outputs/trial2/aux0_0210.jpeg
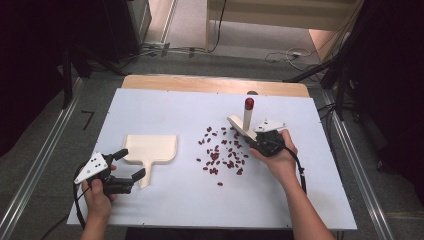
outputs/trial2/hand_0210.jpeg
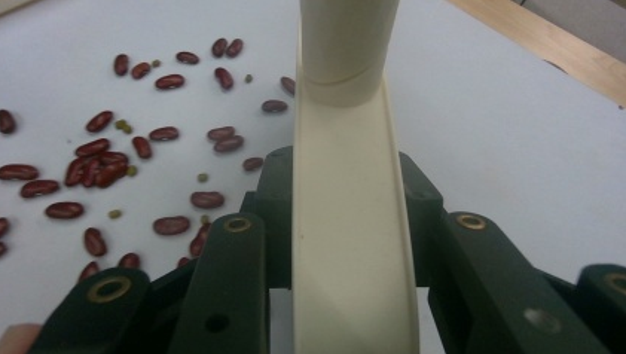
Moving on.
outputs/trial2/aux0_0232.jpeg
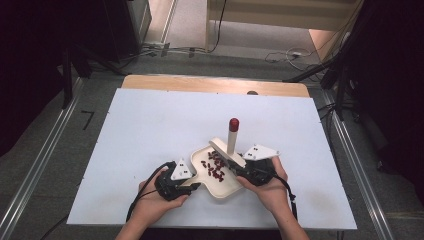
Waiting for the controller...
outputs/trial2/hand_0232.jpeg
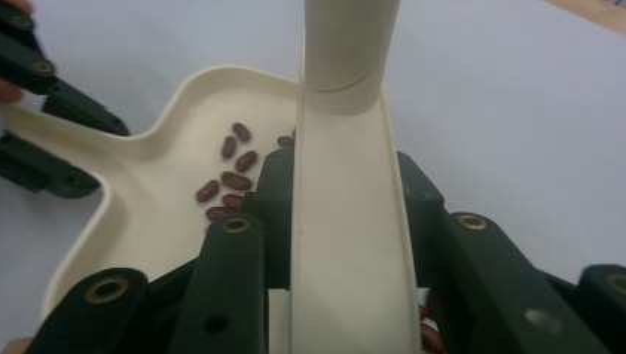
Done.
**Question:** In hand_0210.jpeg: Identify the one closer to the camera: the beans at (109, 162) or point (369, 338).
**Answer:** Of the beans at (109, 162) and point (369, 338), nearest the camera position is point (369, 338).

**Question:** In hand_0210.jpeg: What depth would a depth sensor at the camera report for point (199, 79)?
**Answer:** From where the picture was taken, point (199, 79) is about 19.7 cm away.

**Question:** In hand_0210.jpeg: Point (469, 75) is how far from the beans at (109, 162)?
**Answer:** The distance of the beans at (109, 162) from point (469, 75) is about 23.9 cm.

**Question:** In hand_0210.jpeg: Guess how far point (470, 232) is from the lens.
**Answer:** Point (470, 232) has a depth from the camera of 7.0 cm.

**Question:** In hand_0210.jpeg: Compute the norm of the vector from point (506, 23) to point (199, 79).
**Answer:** The Euclidean distance from point (506, 23) to point (199, 79) measures 29.1 cm.

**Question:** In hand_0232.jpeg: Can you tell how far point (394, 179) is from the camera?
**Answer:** Relative to the camera, point (394, 179) sits at a depth of 8.1 cm.

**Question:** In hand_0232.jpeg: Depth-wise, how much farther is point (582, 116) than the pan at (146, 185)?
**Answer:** Measured from the camera, point (582, 116) sits behind the pan at (146, 185) by 4.8 cm.

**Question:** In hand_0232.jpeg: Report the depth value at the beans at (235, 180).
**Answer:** The depth of the beans at (235, 180) is 18.1 cm.

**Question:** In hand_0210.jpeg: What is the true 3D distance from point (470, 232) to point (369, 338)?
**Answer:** A string stretched from point (470, 232) to point (369, 338) would measure 3.1 cm.

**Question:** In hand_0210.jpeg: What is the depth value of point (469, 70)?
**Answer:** The z-distance from the camera to point (469, 70) is 23.9 cm.

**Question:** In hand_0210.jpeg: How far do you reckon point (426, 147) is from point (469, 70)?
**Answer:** Point (469, 70) lies at a distance from point (426, 147) of about 8.7 cm.

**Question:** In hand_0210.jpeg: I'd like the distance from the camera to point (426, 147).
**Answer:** The depth at point (426, 147) is 19.8 cm.

